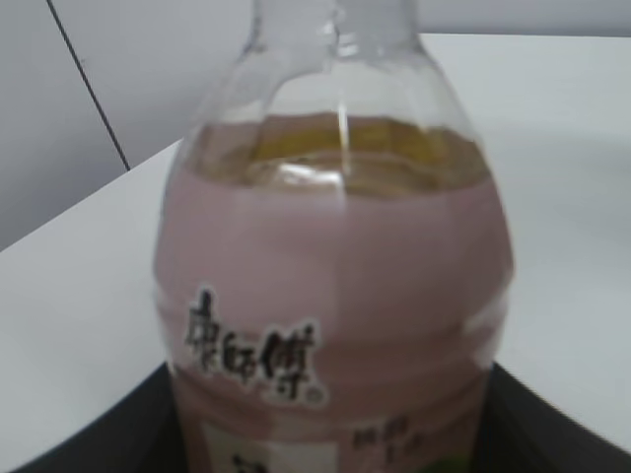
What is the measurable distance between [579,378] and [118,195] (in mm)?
394

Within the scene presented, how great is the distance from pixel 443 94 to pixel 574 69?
12.9 cm

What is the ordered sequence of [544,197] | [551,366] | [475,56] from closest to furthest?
[551,366] < [544,197] < [475,56]

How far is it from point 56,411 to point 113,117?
367 millimetres

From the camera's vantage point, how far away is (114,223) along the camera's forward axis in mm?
418

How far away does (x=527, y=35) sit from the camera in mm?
577

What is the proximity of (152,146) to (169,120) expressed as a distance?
38 millimetres

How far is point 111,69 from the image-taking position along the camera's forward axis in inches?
21.02

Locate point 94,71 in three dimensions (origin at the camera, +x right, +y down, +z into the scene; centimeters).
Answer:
(-23.5, -15.8, 52.0)

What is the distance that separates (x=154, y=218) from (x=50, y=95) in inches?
7.79

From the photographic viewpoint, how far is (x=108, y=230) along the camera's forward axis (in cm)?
41.1

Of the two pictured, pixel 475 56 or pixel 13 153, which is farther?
pixel 475 56

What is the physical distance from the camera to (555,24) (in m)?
0.578

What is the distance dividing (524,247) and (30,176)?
0.468 metres

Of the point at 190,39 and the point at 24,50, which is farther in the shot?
the point at 190,39

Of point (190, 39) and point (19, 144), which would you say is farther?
point (190, 39)

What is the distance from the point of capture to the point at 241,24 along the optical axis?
64.3 centimetres

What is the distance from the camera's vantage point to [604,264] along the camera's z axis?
10.97 inches

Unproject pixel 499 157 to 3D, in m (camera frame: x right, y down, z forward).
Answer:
(0.146, -0.050, 0.387)

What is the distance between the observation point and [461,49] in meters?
0.581

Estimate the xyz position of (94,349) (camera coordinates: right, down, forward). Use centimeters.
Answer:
(-13.7, 8.0, 30.2)

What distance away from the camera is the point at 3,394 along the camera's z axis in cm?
28.6

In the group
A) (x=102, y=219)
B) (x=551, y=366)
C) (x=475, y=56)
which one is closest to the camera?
(x=551, y=366)
